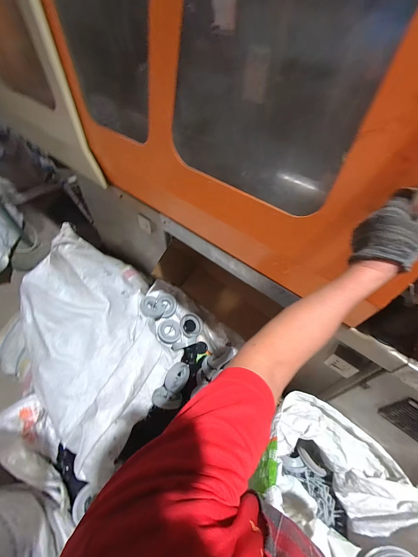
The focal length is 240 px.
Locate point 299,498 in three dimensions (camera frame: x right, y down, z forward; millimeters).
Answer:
(272, 664, 717)

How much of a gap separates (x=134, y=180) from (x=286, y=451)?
1.057m

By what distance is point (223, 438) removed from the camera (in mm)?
213

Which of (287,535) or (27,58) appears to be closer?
(287,535)

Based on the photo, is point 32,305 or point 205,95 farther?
point 32,305

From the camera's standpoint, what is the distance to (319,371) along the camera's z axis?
100.6cm

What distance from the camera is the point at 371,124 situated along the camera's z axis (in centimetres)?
33.1

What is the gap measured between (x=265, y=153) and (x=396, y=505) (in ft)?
3.844

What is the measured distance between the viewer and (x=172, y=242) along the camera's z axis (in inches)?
46.34

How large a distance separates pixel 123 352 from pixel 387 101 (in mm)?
1234

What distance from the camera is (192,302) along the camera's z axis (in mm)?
1368

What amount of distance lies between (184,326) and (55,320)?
0.624 m

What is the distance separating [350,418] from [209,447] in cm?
95.8

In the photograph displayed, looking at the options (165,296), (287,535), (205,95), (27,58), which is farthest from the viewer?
(165,296)

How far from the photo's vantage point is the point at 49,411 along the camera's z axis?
107.8cm

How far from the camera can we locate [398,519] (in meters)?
0.744

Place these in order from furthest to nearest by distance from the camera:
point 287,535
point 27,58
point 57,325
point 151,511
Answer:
point 57,325, point 27,58, point 287,535, point 151,511

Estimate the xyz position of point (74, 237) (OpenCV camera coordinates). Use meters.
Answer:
(-0.629, -0.193, 1.113)

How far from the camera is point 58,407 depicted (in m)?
1.093

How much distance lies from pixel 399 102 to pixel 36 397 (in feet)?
4.892

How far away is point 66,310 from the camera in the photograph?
1132 mm

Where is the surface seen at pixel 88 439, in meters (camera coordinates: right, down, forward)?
(-0.481, 0.643, 0.947)

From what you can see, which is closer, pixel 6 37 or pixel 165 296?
pixel 6 37
